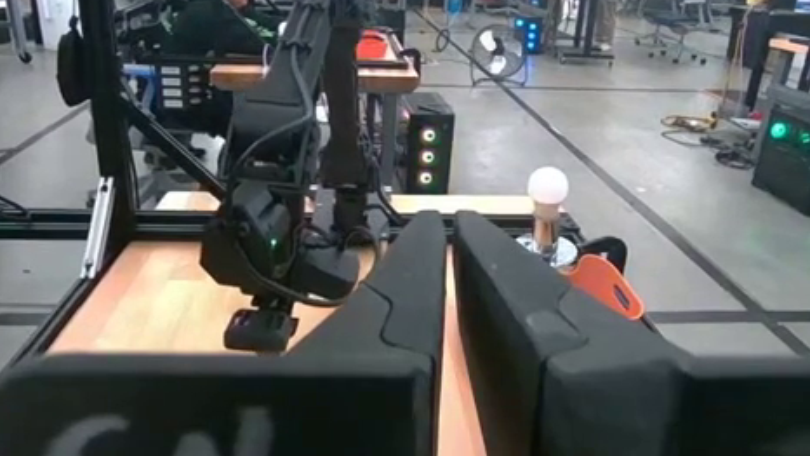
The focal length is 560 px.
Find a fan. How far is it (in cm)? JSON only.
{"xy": [496, 46], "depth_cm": 551.2}
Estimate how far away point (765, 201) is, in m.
3.346
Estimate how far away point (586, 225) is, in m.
2.977
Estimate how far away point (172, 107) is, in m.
2.336
